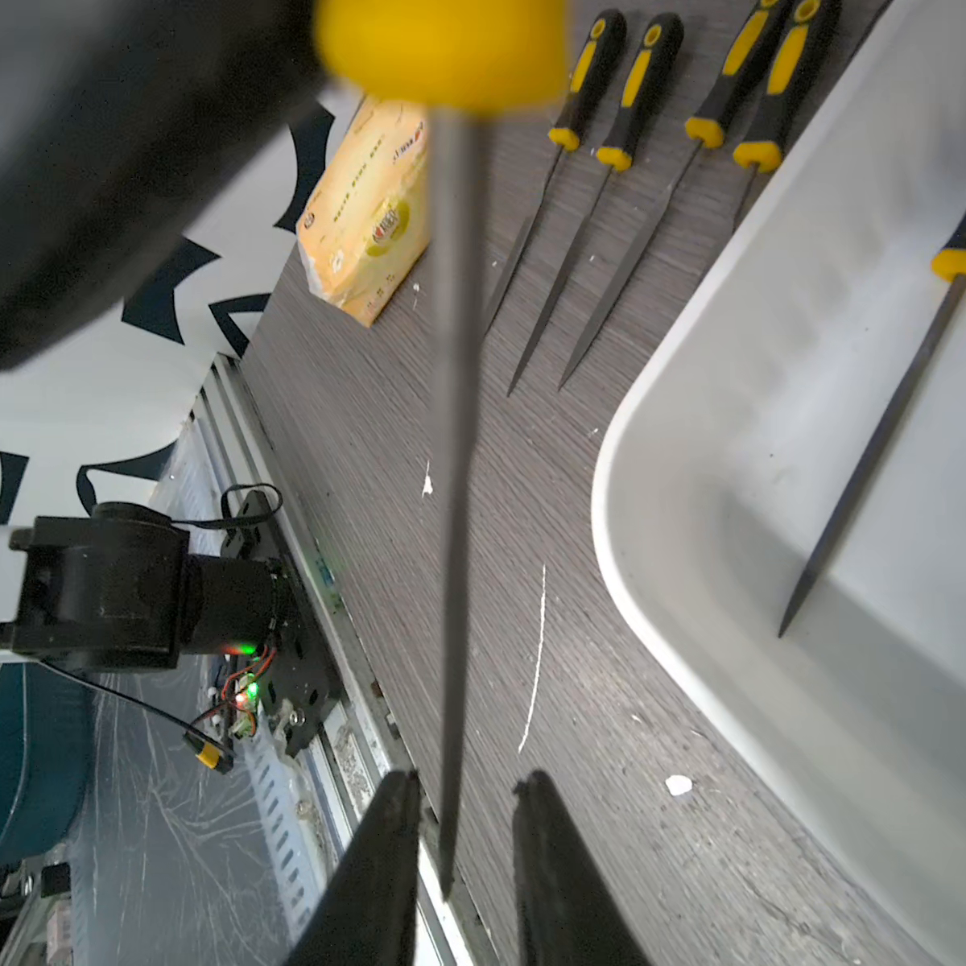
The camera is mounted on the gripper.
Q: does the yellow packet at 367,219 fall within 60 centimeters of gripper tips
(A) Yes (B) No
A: (A) Yes
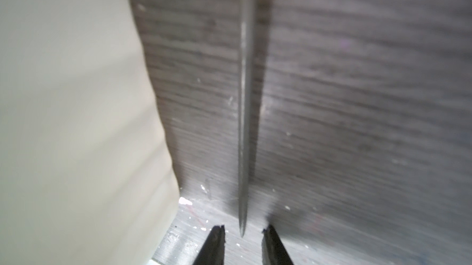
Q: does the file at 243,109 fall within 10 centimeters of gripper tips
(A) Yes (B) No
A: (A) Yes
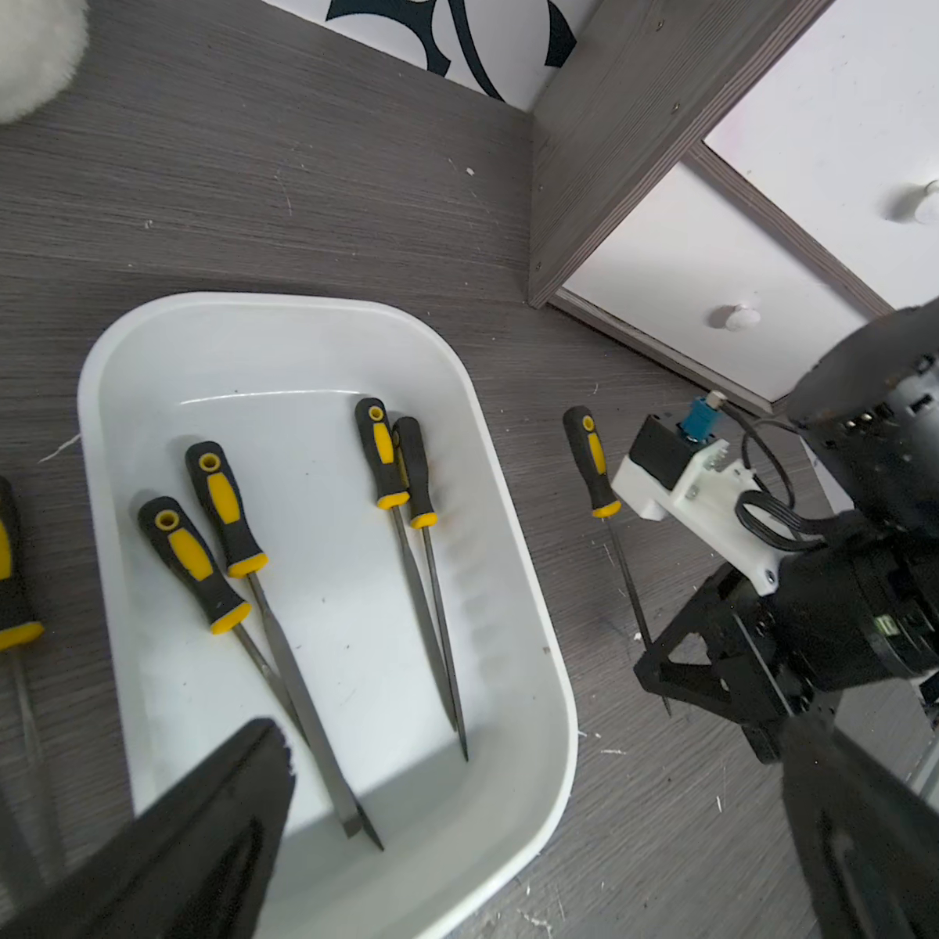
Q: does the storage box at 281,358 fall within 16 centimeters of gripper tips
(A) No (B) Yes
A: (A) No
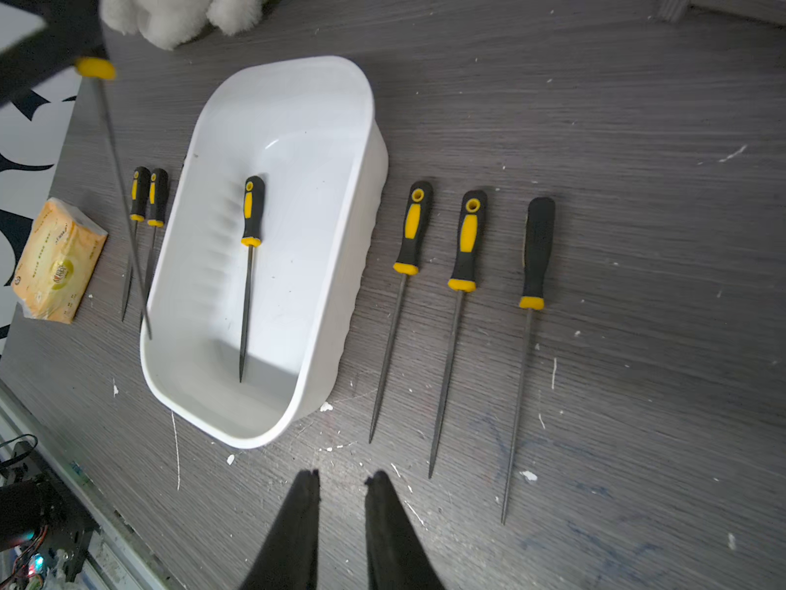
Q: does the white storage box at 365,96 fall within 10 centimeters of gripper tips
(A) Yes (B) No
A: (B) No
